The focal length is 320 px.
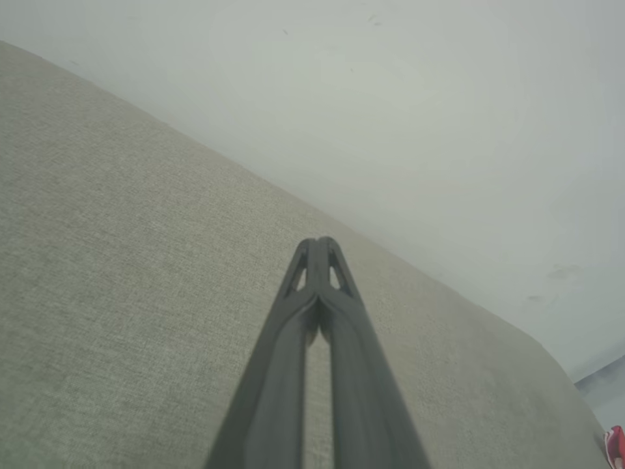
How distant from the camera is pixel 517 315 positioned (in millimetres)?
858

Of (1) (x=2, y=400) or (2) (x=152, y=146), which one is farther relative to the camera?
(2) (x=152, y=146)

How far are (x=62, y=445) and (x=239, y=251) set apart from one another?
0.574ft

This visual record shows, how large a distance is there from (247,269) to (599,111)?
2.320 feet

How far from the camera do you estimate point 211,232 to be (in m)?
0.292

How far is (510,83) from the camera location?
52.6 centimetres

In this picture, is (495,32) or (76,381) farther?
(495,32)

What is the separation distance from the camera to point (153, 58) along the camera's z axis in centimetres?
52.6

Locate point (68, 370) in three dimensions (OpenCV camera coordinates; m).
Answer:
(-0.121, 0.068, 0.164)

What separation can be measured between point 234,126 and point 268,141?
0.066 m

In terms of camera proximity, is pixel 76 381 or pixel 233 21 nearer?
pixel 76 381

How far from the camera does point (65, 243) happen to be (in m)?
0.210

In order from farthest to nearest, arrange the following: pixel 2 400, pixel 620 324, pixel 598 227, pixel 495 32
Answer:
pixel 620 324
pixel 598 227
pixel 495 32
pixel 2 400

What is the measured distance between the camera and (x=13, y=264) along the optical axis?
0.185 metres

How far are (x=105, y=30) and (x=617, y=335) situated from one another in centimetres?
147.9

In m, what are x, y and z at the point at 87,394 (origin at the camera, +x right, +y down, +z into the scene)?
(-0.110, 0.079, 0.162)

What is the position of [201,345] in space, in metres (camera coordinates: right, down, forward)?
(-0.070, 0.071, 0.210)

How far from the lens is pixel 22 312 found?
0.560ft

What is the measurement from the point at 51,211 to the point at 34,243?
3.2 centimetres

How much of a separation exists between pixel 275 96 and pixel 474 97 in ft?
1.164

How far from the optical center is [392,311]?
35.9cm

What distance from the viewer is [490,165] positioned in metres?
0.613

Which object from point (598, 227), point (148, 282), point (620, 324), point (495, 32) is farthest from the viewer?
point (620, 324)
